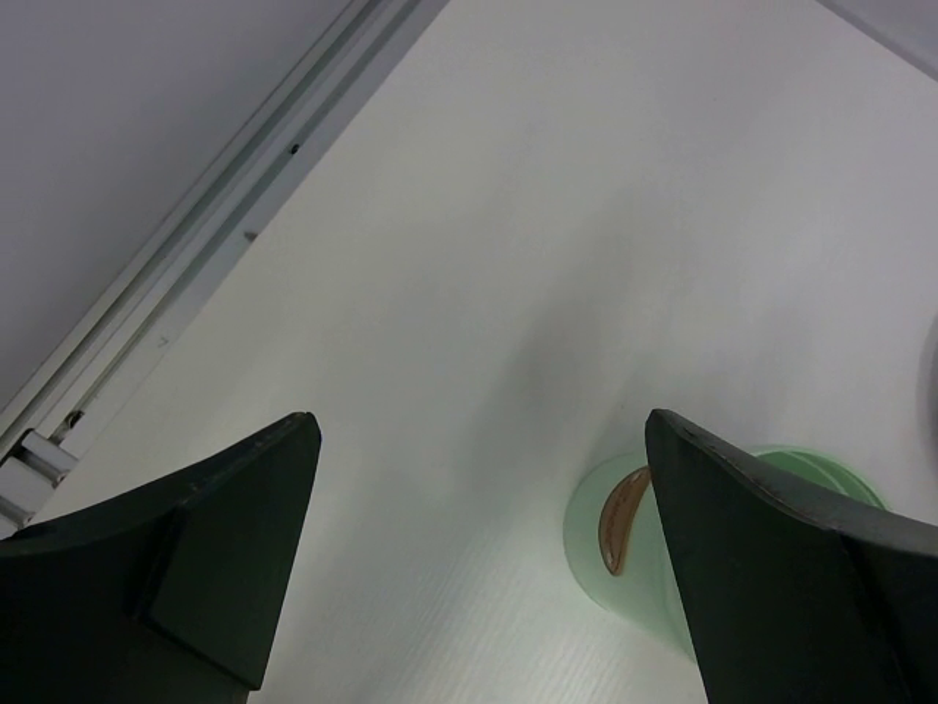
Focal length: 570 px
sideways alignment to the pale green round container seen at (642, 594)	0.07 m right
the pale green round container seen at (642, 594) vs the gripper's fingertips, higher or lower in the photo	lower
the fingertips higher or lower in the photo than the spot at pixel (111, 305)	lower
